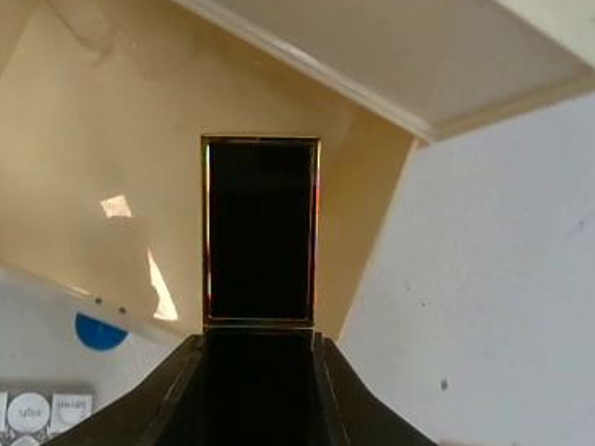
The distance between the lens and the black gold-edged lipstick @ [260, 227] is 4.8 inches.
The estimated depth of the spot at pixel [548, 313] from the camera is 17.6 inches.
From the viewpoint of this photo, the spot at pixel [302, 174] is 4.8 inches away.
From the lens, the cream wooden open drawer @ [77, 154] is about 10.2 inches away.
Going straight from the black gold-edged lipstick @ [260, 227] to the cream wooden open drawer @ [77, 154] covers 6.3 inches.
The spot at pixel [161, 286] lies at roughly 10.3 inches from the camera.
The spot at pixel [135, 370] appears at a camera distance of 13.3 inches.
